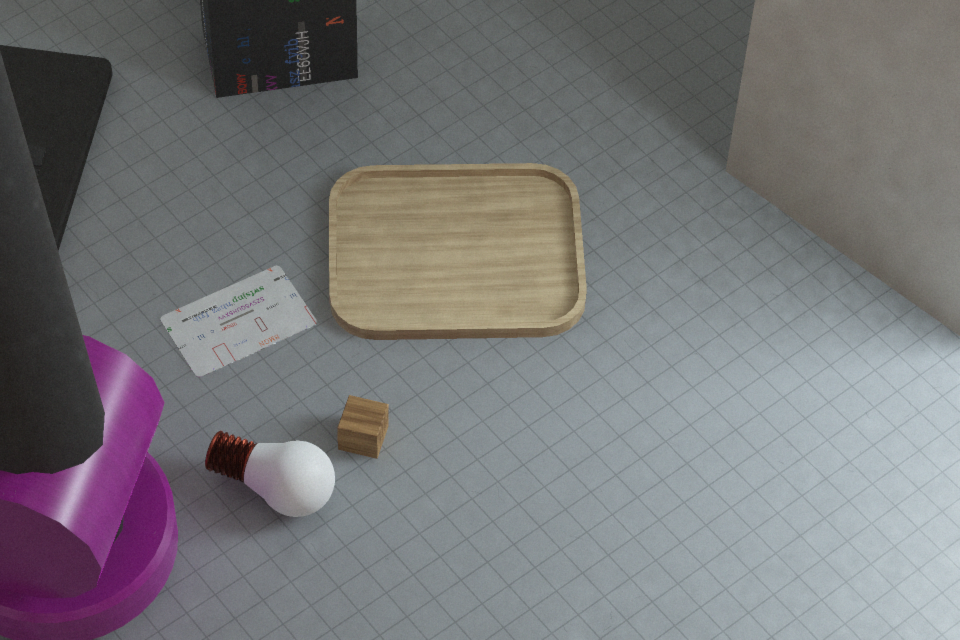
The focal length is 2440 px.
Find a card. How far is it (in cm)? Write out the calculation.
Position in the image: (238, 321)
Endpoints: (178, 348), (298, 293)
Span in pixels = sqrt((298 - 178)**2 + (348 - 293)**2) = 132 px
Actual span ~ 8.5 cm
Depth = focal length * actual span / span in pixels = 2440 * 8.5 / 132 = 157.1 cm
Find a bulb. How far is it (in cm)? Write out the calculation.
Position in the image: (276, 471)
Endpoints: (217, 432), (329, 497)
Span in pixels = sqrt((329 - 217)**2 + (497 - 432)**2) = 129 px
Actual span ~ 7.9 cm
Depth = focal length * actual span / span in pixels = 2440 * 7.9 / 129 = 149.4 cm
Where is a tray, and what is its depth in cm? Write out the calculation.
Position in the image: (456, 251)
Endpoints: (329, 253), (582, 249)
Span in pixels = sqrt((582 - 329)**2 + (253 - 249)**2) = 253 px
Actual span ~ 16.4 cm
Depth = focal length * actual span / span in pixels = 2440 * 16.4 / 253 = 158.2 cm
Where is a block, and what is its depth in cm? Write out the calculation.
Position in the image: (363, 426)
Endpoints: (356, 453), (369, 400)
Span in pixels = sqrt((369 - 356)**2 + (453 - 400)**2) = 55 px
Actual span ~ 3.4 cm
Depth = focal length * actual span / span in pixels = 2440 * 3.4 / 55 = 150.8 cm
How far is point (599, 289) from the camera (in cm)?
157.3
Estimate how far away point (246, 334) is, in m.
1.544
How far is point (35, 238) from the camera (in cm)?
119.2
